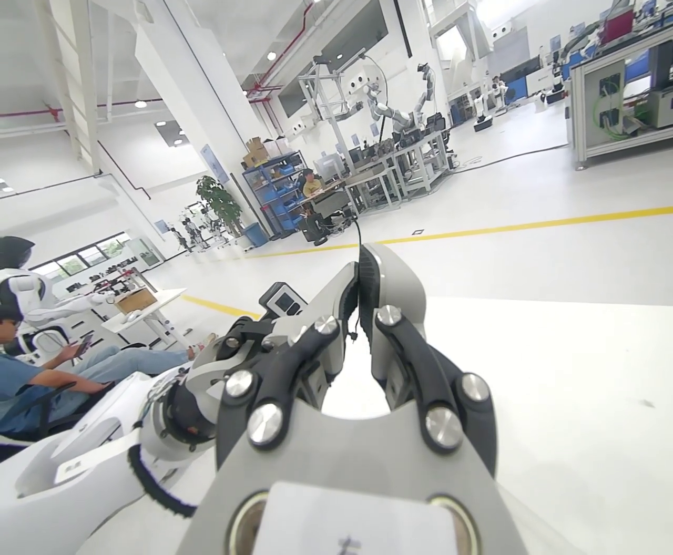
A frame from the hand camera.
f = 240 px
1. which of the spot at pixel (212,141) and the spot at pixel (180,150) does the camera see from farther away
The spot at pixel (180,150).
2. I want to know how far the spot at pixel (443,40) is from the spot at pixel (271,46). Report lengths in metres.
Roughly 4.01 m.
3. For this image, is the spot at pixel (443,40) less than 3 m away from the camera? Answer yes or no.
No.
